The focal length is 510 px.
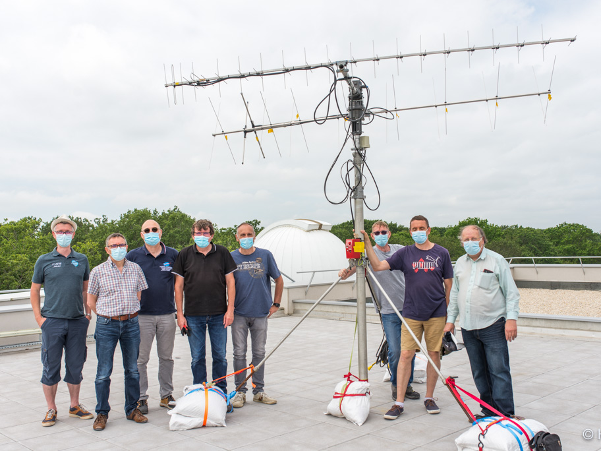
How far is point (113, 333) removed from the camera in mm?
5157

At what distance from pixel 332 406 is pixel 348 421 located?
222mm

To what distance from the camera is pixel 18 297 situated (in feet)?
36.9

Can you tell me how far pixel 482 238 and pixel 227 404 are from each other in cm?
304

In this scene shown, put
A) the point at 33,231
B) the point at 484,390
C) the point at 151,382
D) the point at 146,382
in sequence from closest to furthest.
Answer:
1. the point at 484,390
2. the point at 146,382
3. the point at 151,382
4. the point at 33,231

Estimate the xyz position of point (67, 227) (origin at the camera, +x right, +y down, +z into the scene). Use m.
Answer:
(-2.43, 0.02, 5.41)

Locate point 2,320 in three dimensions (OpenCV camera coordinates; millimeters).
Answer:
(-5658, 1808, 9853)

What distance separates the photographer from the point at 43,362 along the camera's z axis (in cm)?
527

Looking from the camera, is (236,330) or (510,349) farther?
(510,349)

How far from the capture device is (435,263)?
525 cm

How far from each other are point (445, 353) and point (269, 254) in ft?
7.23

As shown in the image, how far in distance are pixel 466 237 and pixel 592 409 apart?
227 cm

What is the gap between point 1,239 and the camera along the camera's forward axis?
4600cm

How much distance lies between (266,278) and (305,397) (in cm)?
148

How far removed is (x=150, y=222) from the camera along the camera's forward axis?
18.7ft

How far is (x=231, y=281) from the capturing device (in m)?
5.62

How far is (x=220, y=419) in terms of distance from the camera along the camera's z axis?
4982mm

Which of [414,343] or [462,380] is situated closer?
[414,343]

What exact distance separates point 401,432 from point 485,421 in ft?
2.92

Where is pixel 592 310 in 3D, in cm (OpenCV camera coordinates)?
(960, 281, 1670)

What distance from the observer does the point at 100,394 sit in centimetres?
512

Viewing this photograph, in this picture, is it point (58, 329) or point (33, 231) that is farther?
point (33, 231)

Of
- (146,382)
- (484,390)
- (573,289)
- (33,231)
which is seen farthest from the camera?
(33,231)
